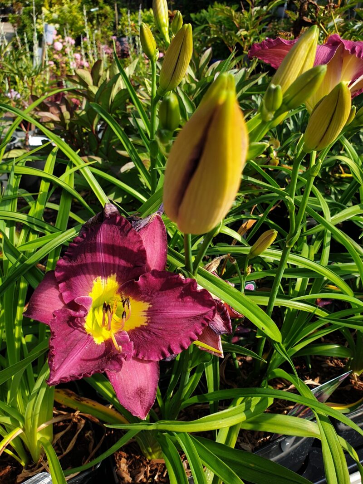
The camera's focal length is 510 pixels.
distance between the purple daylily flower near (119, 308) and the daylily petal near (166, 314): 4.3 cm
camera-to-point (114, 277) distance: 35.9 cm
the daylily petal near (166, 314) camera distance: 34.2 cm
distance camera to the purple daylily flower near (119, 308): 36.8 cm
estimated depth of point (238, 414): 37.6 cm
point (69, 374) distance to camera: 32.0 cm
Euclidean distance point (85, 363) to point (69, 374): 1.3 cm
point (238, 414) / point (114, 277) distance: 13.5 cm
